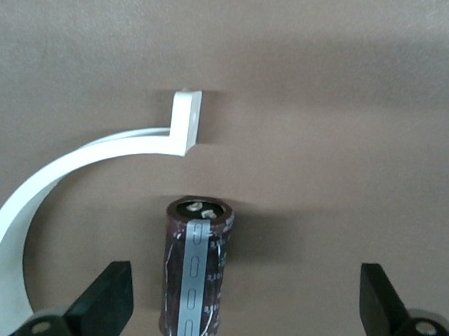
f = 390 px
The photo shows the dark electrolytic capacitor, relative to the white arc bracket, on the right.
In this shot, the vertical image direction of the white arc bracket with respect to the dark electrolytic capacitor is down.
